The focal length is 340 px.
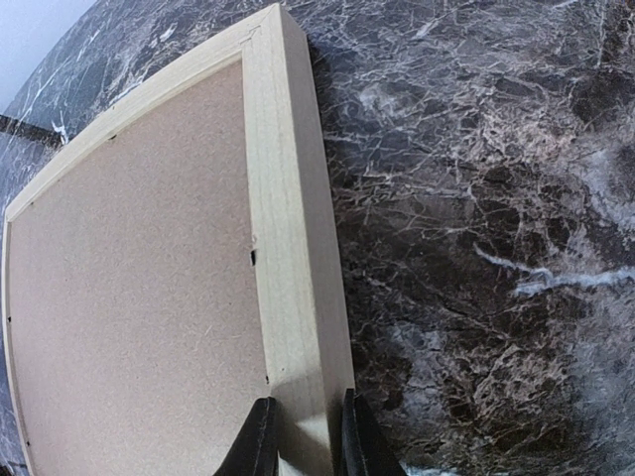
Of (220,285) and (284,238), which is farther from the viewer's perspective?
(220,285)

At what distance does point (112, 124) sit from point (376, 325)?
171mm

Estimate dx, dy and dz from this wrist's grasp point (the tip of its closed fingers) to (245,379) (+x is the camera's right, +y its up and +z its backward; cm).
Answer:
(-2.2, 0.3, -1.7)

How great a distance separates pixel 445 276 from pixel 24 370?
335 millimetres

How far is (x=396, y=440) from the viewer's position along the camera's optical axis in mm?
99

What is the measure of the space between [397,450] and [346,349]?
1.65 inches

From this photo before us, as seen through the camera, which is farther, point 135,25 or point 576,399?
point 135,25

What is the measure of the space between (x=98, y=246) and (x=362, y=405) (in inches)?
6.06

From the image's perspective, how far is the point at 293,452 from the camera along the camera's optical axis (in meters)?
0.09

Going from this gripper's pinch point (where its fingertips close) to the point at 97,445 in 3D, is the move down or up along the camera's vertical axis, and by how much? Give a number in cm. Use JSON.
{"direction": "down", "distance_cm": 7.6}

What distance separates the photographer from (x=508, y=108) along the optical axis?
3.73 inches

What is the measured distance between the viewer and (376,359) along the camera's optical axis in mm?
106

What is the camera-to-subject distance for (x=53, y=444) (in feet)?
0.61

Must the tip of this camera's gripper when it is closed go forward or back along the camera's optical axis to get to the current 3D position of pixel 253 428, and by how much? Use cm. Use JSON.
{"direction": "back", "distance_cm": 2.0}

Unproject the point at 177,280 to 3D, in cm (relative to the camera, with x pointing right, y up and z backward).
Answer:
(-5.3, -1.7, -12.9)

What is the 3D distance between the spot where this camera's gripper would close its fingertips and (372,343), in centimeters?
3.0

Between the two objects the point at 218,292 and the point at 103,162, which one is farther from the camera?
the point at 103,162

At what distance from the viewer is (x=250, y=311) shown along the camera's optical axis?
11.3 cm

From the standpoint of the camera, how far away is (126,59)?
0.21 meters

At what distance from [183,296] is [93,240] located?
8.1 cm

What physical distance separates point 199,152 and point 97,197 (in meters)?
0.08

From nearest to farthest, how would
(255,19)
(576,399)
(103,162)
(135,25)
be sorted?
(576,399), (255,19), (103,162), (135,25)

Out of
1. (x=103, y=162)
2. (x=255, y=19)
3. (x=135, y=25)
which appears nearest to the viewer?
(x=255, y=19)

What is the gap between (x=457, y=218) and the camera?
0.10 meters

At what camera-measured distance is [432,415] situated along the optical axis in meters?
0.10

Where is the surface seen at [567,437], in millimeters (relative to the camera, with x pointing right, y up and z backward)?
(82, -63, -73)

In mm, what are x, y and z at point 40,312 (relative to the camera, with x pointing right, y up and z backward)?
(-202, -56, -196)
